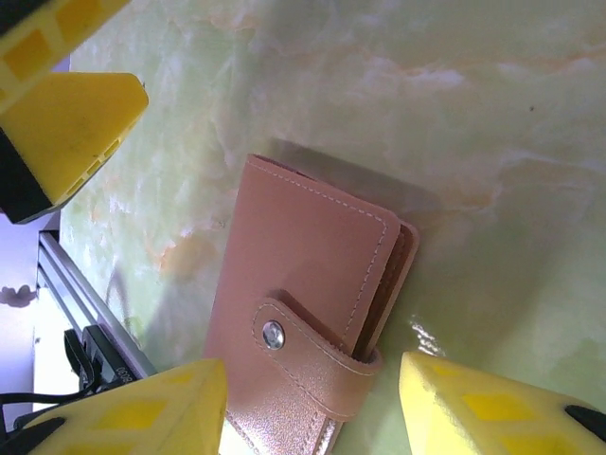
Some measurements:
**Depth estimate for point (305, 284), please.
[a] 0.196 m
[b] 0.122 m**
b

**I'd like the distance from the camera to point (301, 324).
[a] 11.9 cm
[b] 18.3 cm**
a

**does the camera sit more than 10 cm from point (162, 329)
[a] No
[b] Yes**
b

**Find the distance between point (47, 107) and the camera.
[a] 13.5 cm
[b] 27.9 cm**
a

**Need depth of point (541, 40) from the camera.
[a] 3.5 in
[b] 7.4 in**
a

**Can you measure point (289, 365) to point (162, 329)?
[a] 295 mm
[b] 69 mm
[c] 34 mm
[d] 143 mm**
d

